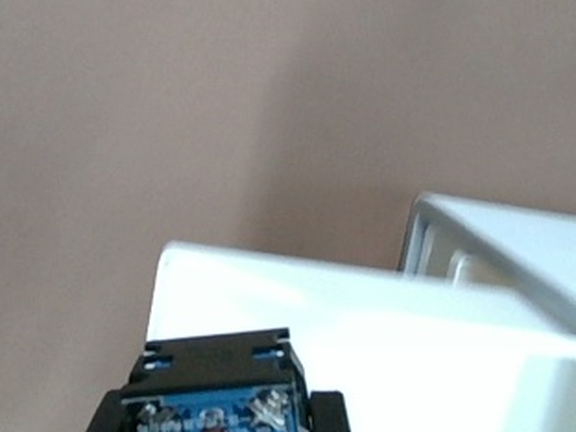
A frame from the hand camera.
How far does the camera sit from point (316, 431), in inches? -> about 5.6 in
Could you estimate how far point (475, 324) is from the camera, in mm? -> about 263 mm
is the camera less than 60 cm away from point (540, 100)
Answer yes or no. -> yes
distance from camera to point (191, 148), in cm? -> about 43.7 cm
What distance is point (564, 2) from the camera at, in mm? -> about 442 mm
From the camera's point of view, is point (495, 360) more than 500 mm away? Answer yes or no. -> no
